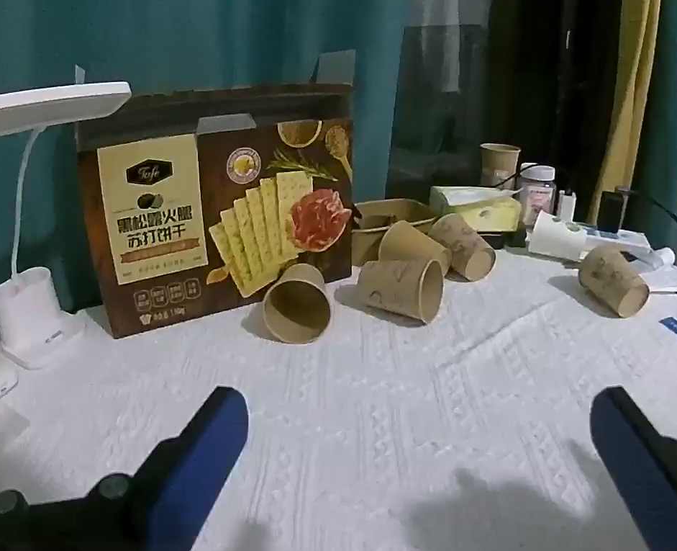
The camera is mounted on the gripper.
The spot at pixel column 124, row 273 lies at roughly 18 in from the camera.
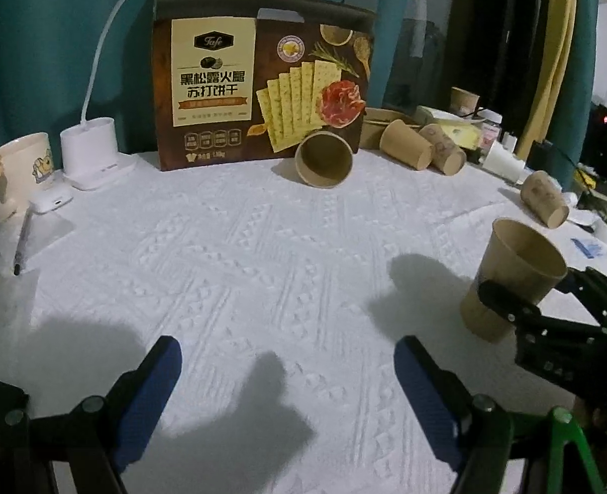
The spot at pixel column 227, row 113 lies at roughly 16 in from the camera.
